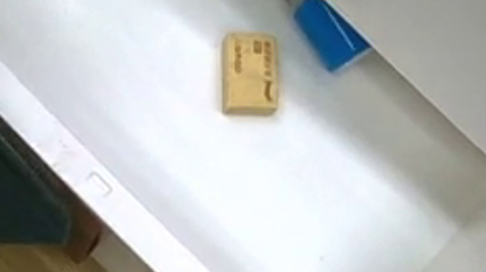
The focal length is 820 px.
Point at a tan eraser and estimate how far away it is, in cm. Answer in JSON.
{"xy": [250, 73], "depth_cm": 34.2}
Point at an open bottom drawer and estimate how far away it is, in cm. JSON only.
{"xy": [121, 21], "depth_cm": 35.7}
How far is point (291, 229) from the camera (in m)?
0.35
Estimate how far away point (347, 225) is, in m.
0.35
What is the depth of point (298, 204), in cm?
35.0
